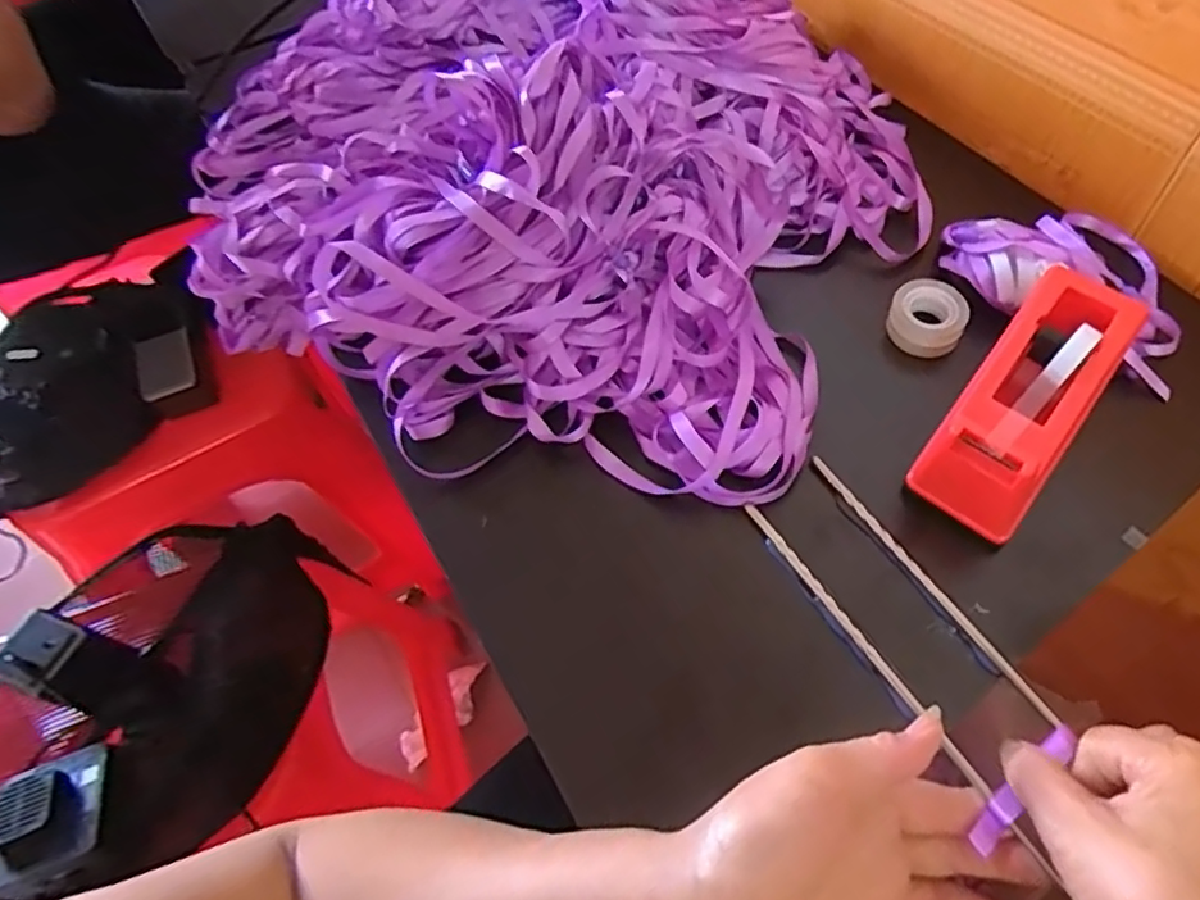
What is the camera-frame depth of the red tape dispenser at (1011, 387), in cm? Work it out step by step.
Opposite edges: (1103, 284), (953, 518)
Physical size across the line of sight: about 15.5 cm
Size in pixels = sqrt((1103 - 953)^2 + (518 - 284)^2) = 278 px
Focal length: about 730 px
Distance from the camera = focal length * physical size / size in pixels = 730 * 15.5 / 278 = 40.7 cm
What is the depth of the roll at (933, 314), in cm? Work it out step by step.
Opposite edges: (885, 319), (969, 318)
Physical size across the line of sight: about 5.5 cm
Size in pixels = sqrt((969 - 885)^2 + (319 - 318)^2) = 84 px
Distance from the camera = focal length * physical size / size in pixels = 730 * 5.5 / 84 = 47.8 cm
